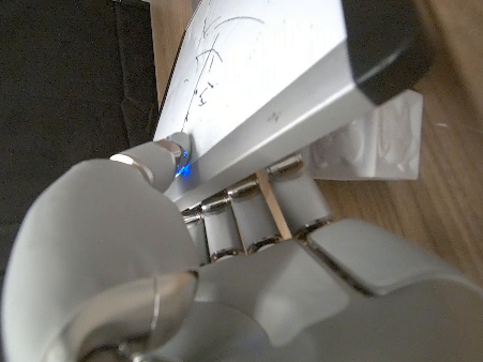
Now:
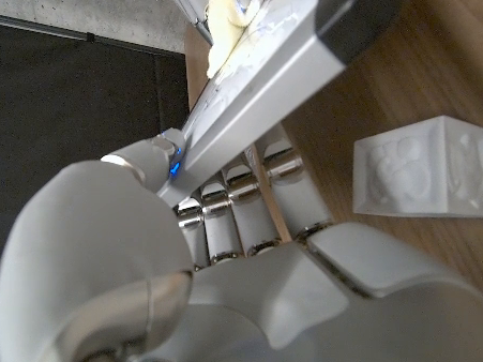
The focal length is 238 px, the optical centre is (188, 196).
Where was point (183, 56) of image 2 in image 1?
[147, 4]
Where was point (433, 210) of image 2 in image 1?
[363, 174]
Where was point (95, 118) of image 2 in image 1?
[46, 73]
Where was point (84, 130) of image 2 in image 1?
[33, 87]
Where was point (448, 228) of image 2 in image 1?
[379, 190]
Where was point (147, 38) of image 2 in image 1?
out of view
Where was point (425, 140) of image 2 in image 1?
hidden
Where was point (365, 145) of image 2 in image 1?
hidden
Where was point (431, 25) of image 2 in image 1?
out of view
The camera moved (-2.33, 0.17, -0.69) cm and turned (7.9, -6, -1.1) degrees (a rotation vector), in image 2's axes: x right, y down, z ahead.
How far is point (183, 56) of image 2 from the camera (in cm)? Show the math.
Same point in image 1: (147, 4)
Lens distortion: small, but non-square pixels can throw off triangulation
Estimated depth ≈ 91.0 cm
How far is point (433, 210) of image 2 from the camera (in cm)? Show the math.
Same point in image 1: (363, 174)
Lens distortion: small
Without the rotation = (363, 174) rotated by (-7.9, 6, 1.1) degrees = (404, 210)
Shift in x = 404 - 433 = -29 px
Pixels from centre = 404 - 188 = 216 px
Depth = (focal length * move right - pixels from centre * move ahead) / shift = (238 * (-2.33) - 216 * (-0.69)) / (-29) = (-554.54 - (-149.04)) / (-29) = -405.5 / (-29) = 14.0 cm
